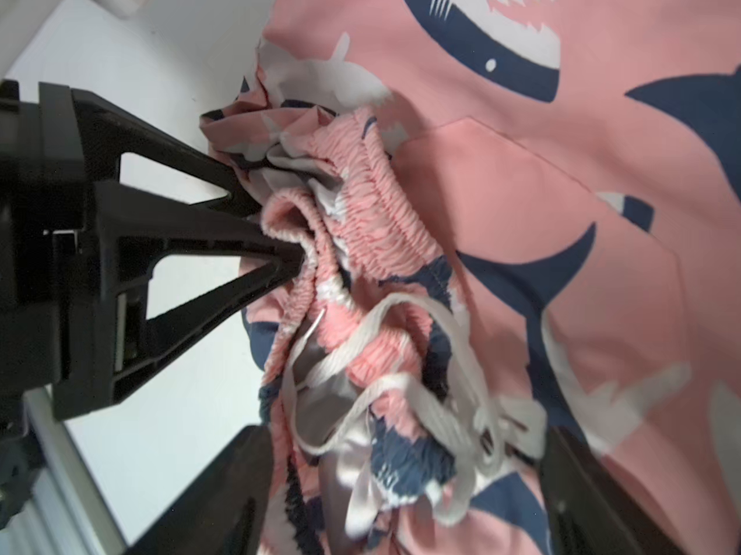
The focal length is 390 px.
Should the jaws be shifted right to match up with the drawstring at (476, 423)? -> Yes.
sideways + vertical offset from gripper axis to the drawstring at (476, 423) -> Right 2.5cm; down 2.9cm.
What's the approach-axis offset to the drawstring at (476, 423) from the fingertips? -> 2.9cm.
